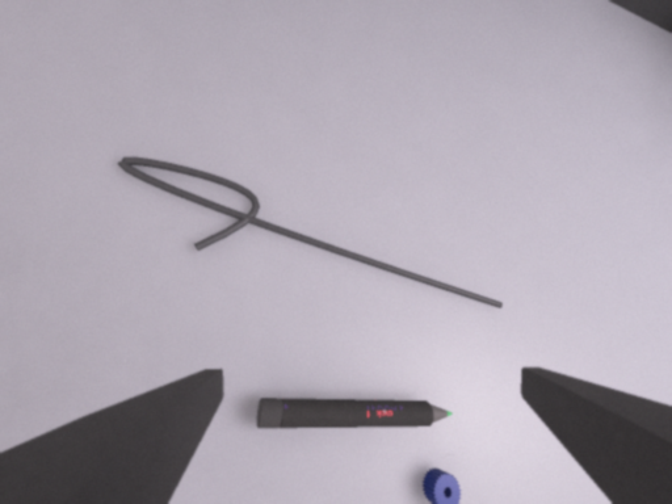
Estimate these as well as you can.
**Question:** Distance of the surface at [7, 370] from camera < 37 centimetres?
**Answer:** yep

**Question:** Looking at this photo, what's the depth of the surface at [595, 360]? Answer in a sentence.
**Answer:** I'd say 30.6 centimetres.

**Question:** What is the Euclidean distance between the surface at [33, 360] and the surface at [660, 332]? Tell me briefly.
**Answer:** Just about 57.6 centimetres.

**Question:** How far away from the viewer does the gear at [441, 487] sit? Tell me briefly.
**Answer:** 20.4 centimetres.

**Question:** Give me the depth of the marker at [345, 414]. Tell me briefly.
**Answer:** 19.8 centimetres or so.

